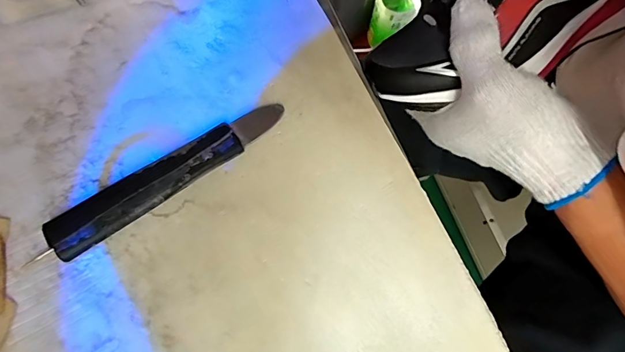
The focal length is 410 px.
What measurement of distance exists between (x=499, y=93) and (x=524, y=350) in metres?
0.27

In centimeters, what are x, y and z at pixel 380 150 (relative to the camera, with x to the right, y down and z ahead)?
(4.8, -1.8, 28.6)

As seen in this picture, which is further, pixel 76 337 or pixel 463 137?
pixel 463 137

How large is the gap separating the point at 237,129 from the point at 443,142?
0.510 ft

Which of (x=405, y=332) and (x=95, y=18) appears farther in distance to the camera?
(x=95, y=18)

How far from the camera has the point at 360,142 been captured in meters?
0.29

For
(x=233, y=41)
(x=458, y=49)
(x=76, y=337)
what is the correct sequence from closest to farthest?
(x=76, y=337)
(x=458, y=49)
(x=233, y=41)

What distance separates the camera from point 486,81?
0.844 ft

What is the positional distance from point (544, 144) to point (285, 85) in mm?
177

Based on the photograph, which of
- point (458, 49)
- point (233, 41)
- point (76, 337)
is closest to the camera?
point (76, 337)

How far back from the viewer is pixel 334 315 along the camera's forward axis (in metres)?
0.25

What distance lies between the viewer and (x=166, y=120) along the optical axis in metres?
0.29

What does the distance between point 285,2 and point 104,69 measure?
0.15 meters

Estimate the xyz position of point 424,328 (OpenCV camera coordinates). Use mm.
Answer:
(70, 95, 254)

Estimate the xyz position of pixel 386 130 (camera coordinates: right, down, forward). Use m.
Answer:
(0.053, -0.032, 0.291)

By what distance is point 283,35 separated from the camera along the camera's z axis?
31.3 centimetres

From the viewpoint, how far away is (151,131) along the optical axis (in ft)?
0.95

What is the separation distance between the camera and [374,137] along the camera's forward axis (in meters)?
0.29

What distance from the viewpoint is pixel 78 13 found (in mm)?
311

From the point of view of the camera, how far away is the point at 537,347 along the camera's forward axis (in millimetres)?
386

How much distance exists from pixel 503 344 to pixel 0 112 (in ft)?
1.22

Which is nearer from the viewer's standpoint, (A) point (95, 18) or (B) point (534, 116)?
(B) point (534, 116)

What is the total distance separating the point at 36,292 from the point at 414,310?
234mm
